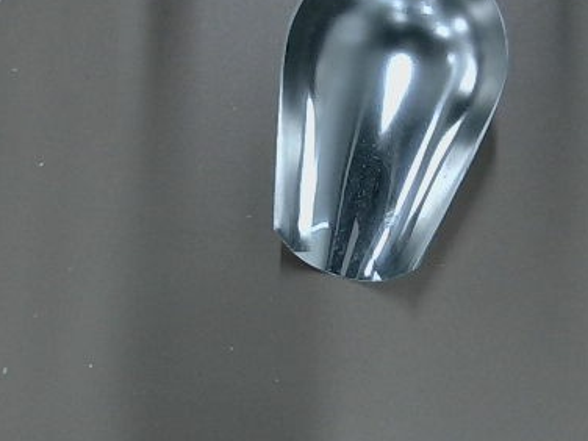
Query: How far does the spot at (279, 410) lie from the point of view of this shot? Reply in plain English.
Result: Measured from the camera, the spot at (279, 410) is 0.340 meters away.
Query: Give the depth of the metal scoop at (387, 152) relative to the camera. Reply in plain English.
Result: The camera is separated from the metal scoop at (387, 152) by 0.321 meters.
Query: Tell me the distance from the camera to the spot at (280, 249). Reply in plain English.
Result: In this image, the depth of the spot at (280, 249) is roughly 0.349 meters.
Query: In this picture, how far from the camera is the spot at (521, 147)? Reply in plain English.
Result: The range from the camera to the spot at (521, 147) is 0.340 meters.
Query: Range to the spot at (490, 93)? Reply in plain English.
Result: Along the camera's viewing axis, the spot at (490, 93) is 0.308 meters out.
